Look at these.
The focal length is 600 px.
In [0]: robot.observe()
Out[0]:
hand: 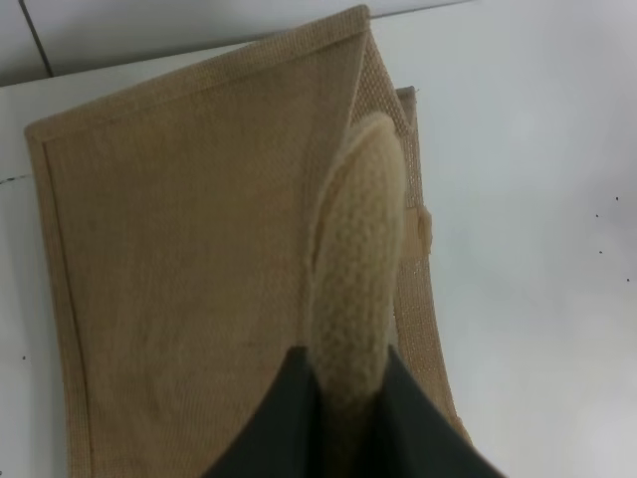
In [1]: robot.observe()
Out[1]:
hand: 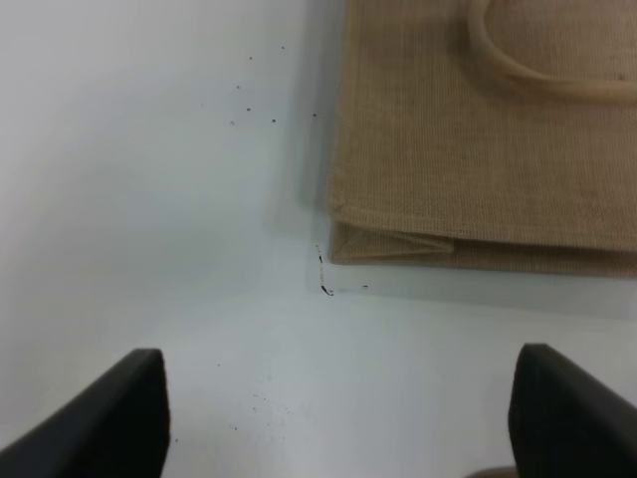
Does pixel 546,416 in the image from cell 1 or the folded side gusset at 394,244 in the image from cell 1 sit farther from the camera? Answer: Farther: the folded side gusset at 394,244 in the image from cell 1
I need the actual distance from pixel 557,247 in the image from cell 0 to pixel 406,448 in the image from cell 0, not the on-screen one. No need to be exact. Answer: Close to 15 inches.
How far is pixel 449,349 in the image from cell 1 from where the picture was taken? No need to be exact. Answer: Depth: 14 inches.
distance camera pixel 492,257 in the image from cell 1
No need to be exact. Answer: 14 inches or so.
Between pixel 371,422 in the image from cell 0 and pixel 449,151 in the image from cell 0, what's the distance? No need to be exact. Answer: It comes to 14 inches.
